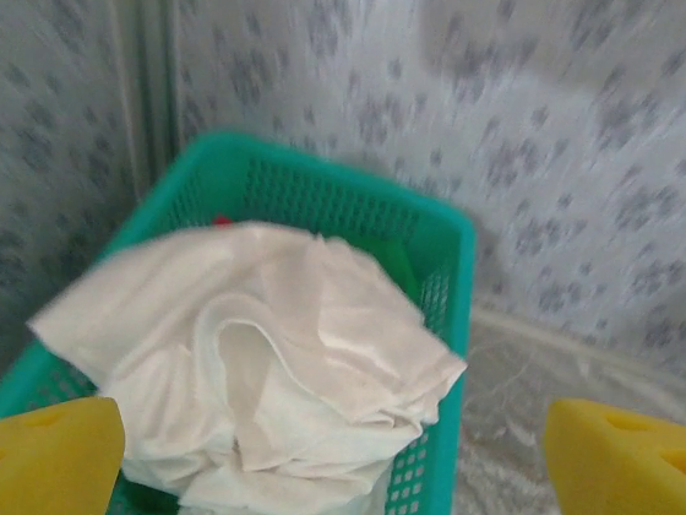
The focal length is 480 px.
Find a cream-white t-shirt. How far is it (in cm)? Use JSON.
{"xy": [259, 366], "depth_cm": 26.7}
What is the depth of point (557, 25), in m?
0.318
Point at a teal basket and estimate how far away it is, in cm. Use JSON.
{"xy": [295, 177], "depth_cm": 44.3}
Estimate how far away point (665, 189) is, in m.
0.377
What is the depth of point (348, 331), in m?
0.288
